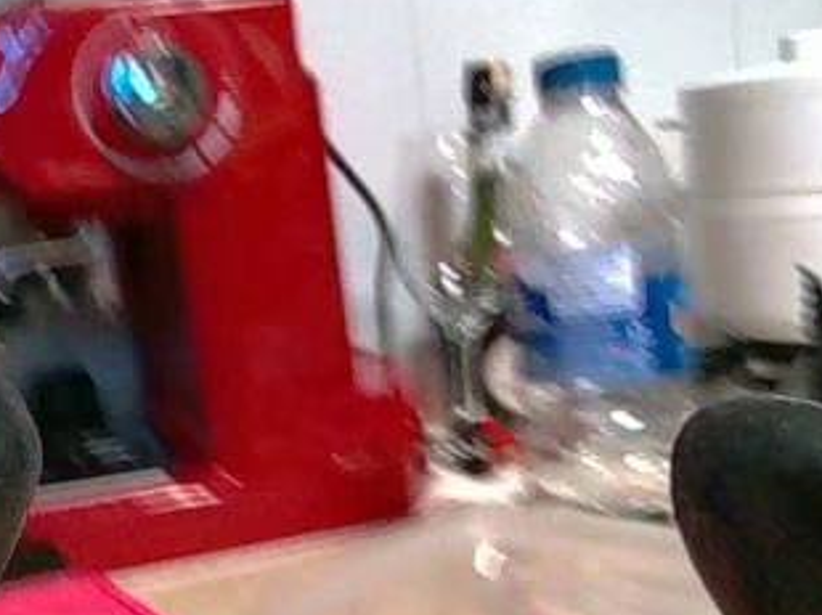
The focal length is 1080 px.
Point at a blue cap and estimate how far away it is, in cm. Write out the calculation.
Position in the image: (592, 67)
Endpoints: (533, 72), (618, 66)
Size in the image = sqrt((618 - 533)**2 + (72 - 66)**2) = 85 px
Physical size ~ 3.0 cm
Distance from the camera = focal length * physical size / size in the image = 1080 * 3.0 / 85 = 38.1 cm
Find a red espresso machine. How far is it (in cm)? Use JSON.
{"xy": [139, 115], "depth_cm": 50.6}
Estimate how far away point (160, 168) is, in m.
0.517
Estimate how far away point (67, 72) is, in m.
0.499
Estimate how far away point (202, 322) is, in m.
0.536
